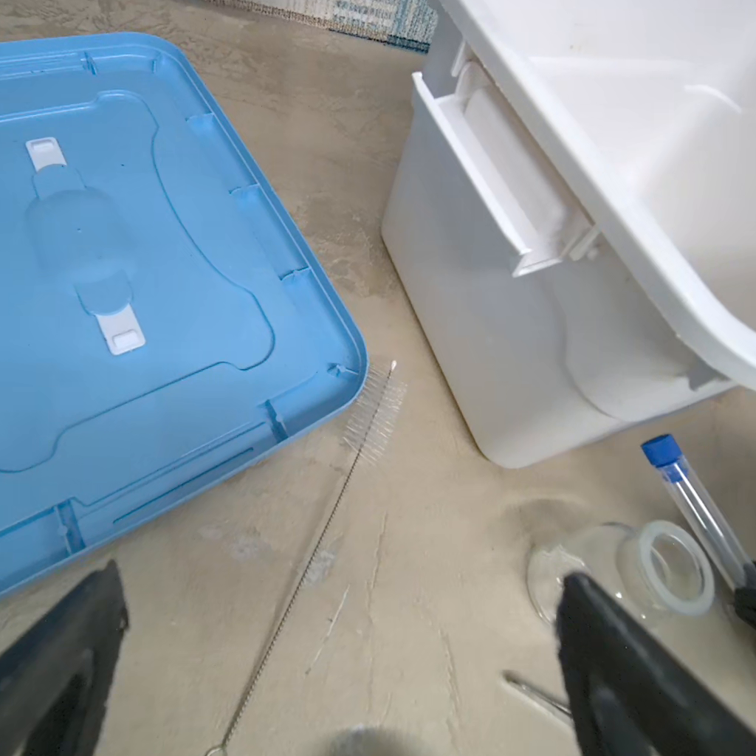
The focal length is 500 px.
For the fingertips to be even with the blue lid @ 83,328, the arm must advance 7.2 inches.
Measured sideways from the fingers, the position of the blue lid @ 83,328 is 5.4 inches left.
